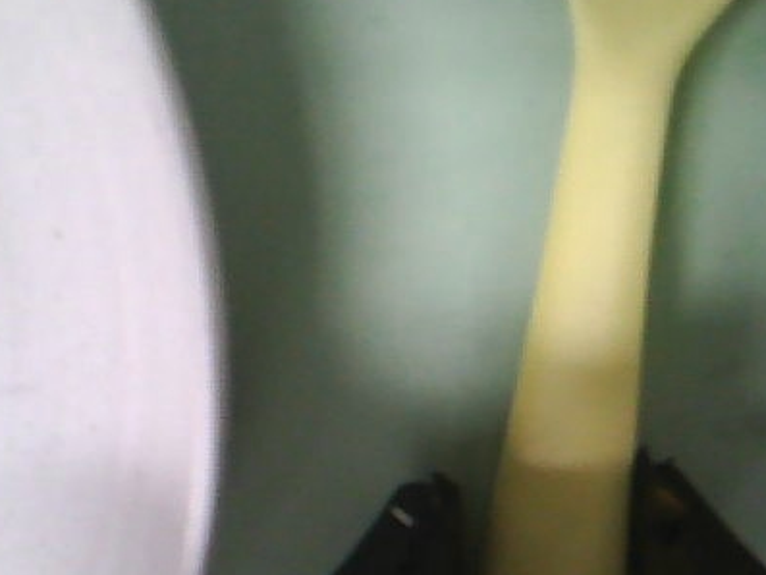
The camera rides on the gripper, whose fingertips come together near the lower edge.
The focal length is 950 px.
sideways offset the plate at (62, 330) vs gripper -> Left by 0.061 meters
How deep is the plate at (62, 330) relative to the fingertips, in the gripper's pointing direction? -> Around 0.012 meters
